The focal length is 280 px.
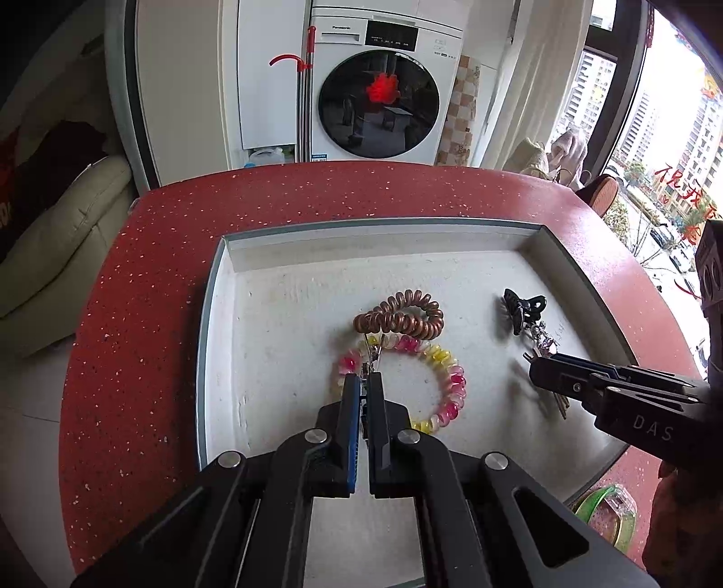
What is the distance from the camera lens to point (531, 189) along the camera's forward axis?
0.370 m

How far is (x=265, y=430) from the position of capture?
0.432 ft

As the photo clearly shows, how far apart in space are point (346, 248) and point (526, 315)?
0.142m

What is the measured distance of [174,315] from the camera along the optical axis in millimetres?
170

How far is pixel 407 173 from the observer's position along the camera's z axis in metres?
0.327

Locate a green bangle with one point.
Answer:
(605, 516)

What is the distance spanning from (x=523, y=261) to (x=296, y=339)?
0.721 ft

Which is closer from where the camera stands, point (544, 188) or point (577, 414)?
point (577, 414)

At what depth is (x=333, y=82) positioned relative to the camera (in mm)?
774

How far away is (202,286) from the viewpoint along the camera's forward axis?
0.188 m

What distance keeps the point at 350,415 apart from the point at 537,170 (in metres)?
0.886

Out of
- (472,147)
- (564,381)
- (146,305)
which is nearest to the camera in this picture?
(564,381)

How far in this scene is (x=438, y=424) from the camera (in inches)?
5.51

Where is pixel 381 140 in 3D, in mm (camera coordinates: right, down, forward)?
(70, -709, 1021)

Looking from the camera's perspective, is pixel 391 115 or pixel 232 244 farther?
pixel 391 115

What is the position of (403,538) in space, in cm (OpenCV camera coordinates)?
(1.9, 11.4, 10.3)

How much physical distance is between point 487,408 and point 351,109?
1.119m

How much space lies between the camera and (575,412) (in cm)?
14.8
